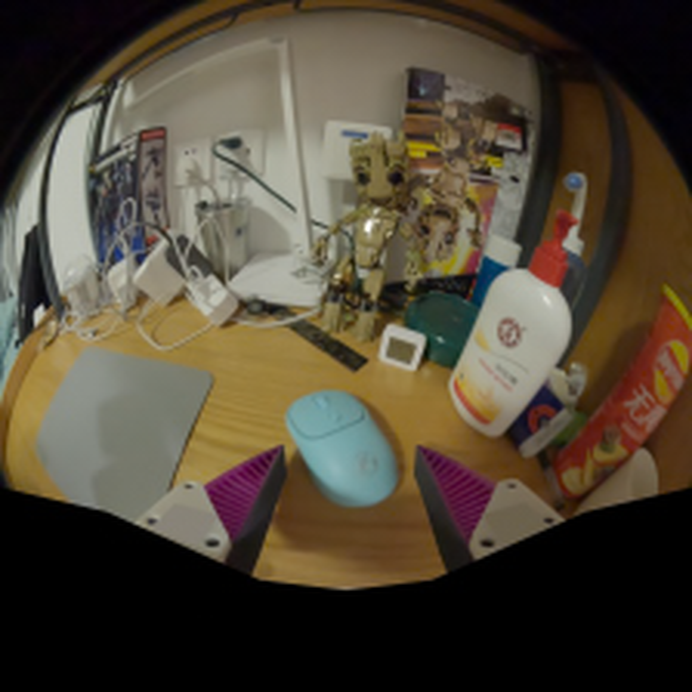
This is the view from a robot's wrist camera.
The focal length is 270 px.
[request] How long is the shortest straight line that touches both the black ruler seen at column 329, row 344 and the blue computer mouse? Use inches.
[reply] 2.4 inches
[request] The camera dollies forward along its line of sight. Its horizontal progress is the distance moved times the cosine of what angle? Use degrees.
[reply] 40 deg
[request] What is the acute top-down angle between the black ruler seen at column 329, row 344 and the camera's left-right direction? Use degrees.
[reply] 42 deg
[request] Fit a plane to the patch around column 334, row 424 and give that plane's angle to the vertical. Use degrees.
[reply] 82 deg
